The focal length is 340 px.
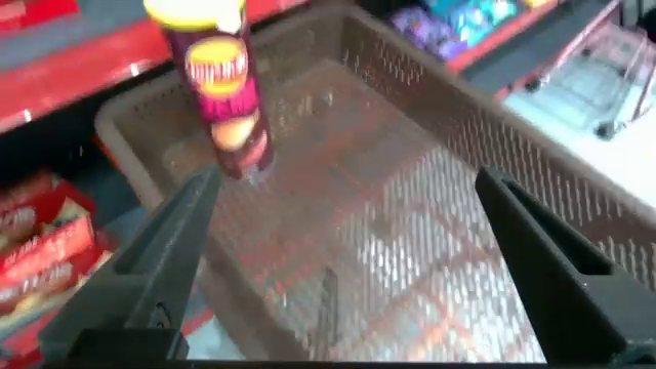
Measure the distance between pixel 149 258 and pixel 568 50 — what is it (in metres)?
1.793

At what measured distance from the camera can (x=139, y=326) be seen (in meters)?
0.067

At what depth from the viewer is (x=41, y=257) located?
0.530 meters

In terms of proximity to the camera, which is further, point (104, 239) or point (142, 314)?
point (104, 239)

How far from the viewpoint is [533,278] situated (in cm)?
8.8

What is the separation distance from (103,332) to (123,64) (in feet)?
1.132

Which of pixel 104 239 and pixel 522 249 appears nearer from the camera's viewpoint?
pixel 522 249

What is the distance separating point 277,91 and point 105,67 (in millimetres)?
196

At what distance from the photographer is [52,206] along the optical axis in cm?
58.1

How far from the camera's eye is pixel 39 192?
0.574 meters

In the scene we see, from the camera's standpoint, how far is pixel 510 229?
0.323 ft

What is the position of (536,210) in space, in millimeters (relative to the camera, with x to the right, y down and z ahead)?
(61, 8, 96)

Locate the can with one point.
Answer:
[218, 87]

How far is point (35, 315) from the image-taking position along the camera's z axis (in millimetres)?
556

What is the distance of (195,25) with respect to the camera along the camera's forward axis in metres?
0.215

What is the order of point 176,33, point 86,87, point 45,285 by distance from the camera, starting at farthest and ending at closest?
point 45,285 > point 86,87 > point 176,33

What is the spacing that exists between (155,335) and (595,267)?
0.321ft

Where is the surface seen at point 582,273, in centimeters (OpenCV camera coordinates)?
(6.3, 2.2, 8.1)
